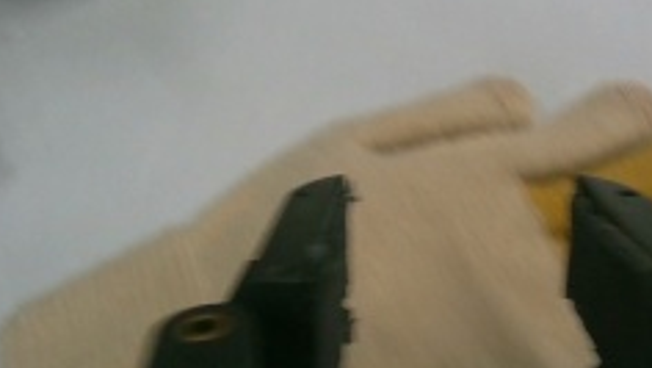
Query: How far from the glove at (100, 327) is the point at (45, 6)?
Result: 145 mm
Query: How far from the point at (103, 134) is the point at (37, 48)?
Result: 54 mm
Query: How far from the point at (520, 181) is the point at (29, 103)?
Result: 168 mm
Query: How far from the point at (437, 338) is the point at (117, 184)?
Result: 112 mm
